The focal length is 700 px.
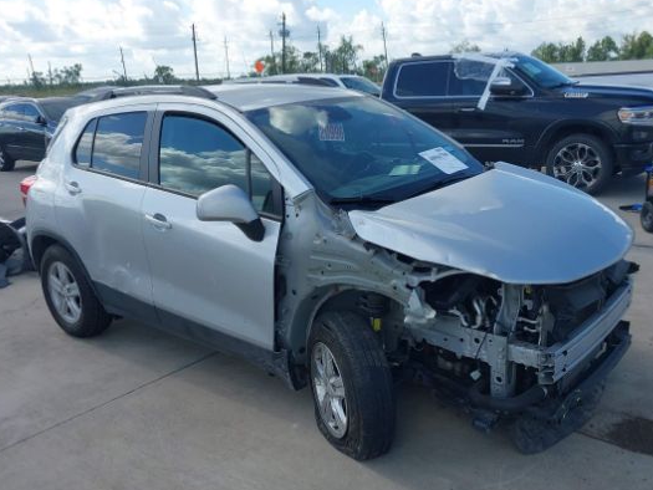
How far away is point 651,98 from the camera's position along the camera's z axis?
9209 millimetres

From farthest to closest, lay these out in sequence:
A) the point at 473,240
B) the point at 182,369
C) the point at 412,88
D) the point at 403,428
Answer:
the point at 412,88
the point at 182,369
the point at 403,428
the point at 473,240

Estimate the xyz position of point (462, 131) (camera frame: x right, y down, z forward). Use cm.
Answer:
(202, -170, 1049)

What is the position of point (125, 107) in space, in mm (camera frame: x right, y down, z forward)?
(-1359, -927, 4809)

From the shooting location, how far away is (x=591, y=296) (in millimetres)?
3297

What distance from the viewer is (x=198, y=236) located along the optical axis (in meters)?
4.03

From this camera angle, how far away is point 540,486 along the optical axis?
10.7ft

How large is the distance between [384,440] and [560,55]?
76.8 m

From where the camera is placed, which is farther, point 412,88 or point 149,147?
point 412,88

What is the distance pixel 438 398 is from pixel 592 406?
34.6 inches

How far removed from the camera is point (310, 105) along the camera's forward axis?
4316 mm

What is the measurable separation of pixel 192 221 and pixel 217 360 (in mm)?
1276

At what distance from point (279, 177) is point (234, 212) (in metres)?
0.33

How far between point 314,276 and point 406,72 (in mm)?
8170

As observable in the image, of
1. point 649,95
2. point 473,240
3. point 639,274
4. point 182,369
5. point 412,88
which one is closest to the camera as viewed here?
point 473,240

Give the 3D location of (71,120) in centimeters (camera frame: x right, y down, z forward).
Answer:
(-190, -93, 531)

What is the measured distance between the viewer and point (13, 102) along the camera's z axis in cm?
1636

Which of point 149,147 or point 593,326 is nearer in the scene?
point 593,326

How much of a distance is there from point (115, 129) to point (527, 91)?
6781mm

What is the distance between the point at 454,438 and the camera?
373cm

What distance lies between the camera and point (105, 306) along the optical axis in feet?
16.8

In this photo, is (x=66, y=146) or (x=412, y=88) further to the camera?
(x=412, y=88)

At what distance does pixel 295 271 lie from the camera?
3641 mm
